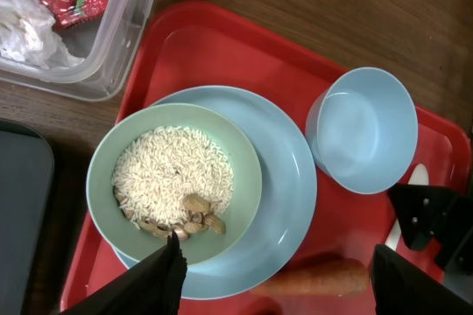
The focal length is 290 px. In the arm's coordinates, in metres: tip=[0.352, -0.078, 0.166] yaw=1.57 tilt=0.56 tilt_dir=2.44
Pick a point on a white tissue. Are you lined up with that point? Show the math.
White tissue: pixel (31, 45)
Spot straight below the gripper: (207, 190)
Error right in the picture ≈ -0.115 m
Error up in the picture ≈ 0.103 m
Picture right, in the arm's axes = (cos(yaw), sin(yaw)) = (cos(1.57), sin(1.57)) = (0.001, 1.000)
Picture up, in the arm's axes = (-sin(yaw), cos(yaw)) = (-1.000, 0.001)
Move = error right × picture right + error up × picture up = -0.115 × (0.001, 1.000) + 0.103 × (-1.000, 0.001) = (-0.103, -0.115) m
Target = tip + move = (0.352, -0.078) + (-0.103, -0.115) = (0.249, -0.193) m
Length of the move = √((-0.103)² + (-0.115)²) = 0.154 m
Lined up (within 0.02 m)? 0.154 ≥ 0.02, so no
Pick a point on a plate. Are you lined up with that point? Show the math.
Plate: pixel (220, 278)
Spot straight below the gripper: (207, 190)
Error right in the picture ≈ 0.012 m
Error up in the picture ≈ -0.084 m
Picture right, in the arm's axes = (cos(yaw), sin(yaw)) = (cos(1.57), sin(1.57)) = (0.001, 1.000)
Picture up, in the arm's axes = (-sin(yaw), cos(yaw)) = (-1.000, 0.001)
Move = error right × picture right + error up × picture up = 0.012 × (0.001, 1.000) + (-0.084) × (-1.000, 0.001) = (0.084, 0.012) m
Target = tip + move = (0.352, -0.078) + (0.084, 0.012) = (0.436, -0.066) m
Length of the move = √(0.084² + 0.012²) = 0.085 m
Lined up (within 0.02 m)? 0.085 ≥ 0.02, so no
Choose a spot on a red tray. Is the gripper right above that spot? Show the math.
Red tray: pixel (204, 48)
Spot straight below the gripper: (207, 190)
Error right in the picture ≈ -0.001 m
Error up in the picture ≈ 0.124 m
Picture right, in the arm's axes = (cos(yaw), sin(yaw)) = (cos(1.57), sin(1.57)) = (0.001, 1.000)
Picture up, in the arm's axes = (-sin(yaw), cos(yaw)) = (-1.000, 0.001)
Move = error right × picture right + error up × picture up = -0.001 × (0.001, 1.000) + 0.124 × (-1.000, 0.001) = (-0.124, -0.001) m
Target = tip + move = (0.352, -0.078) + (-0.124, -0.001) = (0.228, -0.079) m
Length of the move = √((-0.124)² + (-0.001)²) = 0.124 m
Lined up (within 0.02 m)? 0.124 ≥ 0.02, so no
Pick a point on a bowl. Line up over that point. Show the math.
Bowl: pixel (132, 241)
Spot straight below the gripper: (207, 190)
Error right in the picture ≈ -0.057 m
Error up in the picture ≈ -0.032 m
Picture right, in the arm's axes = (cos(yaw), sin(yaw)) = (cos(1.57), sin(1.57)) = (0.001, 1.000)
Picture up, in the arm's axes = (-sin(yaw), cos(yaw)) = (-1.000, 0.001)
Move = error right × picture right + error up × picture up = -0.057 × (0.001, 1.000) + (-0.032) × (-1.000, 0.001) = (0.032, -0.057) m
Target = tip + move = (0.352, -0.078) + (0.032, -0.057) = (0.384, -0.135) m
Length of the move = √(0.032² + (-0.057)²) = 0.065 m
Lined up before moving (within 0.02 m)? 0.065 ≥ 0.02, so no
